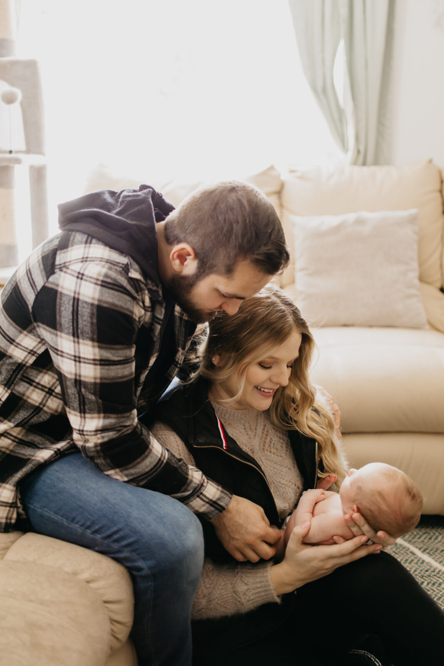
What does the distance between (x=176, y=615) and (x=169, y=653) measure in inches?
3.5

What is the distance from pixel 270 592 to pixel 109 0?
126 inches

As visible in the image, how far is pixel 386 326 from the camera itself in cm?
228

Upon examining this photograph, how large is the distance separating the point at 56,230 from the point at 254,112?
4.56 ft

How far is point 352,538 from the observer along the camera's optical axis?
1.14m

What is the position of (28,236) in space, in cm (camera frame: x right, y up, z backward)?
(-118, 59, -326)

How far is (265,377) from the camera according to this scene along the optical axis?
124 cm

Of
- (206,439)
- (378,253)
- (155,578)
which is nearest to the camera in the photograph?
(155,578)

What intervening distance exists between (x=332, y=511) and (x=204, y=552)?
294 mm

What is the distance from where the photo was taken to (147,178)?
8.10 ft

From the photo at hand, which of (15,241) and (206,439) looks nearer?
(206,439)

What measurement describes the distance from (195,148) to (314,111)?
0.74 m

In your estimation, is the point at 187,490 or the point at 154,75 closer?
the point at 187,490

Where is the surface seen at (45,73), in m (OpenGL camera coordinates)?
(-1.03, 1.52, -3.12)

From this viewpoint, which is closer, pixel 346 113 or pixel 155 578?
pixel 155 578

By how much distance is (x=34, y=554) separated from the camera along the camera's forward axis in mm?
967

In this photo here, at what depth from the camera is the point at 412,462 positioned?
1.87 metres

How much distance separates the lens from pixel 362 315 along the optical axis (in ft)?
7.39

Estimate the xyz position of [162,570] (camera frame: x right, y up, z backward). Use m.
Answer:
(-0.10, -0.41, -0.93)

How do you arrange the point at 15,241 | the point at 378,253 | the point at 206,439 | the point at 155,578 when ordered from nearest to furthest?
the point at 155,578 → the point at 206,439 → the point at 378,253 → the point at 15,241

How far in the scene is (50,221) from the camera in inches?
126

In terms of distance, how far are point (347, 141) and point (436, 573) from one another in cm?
231

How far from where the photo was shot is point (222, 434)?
120cm
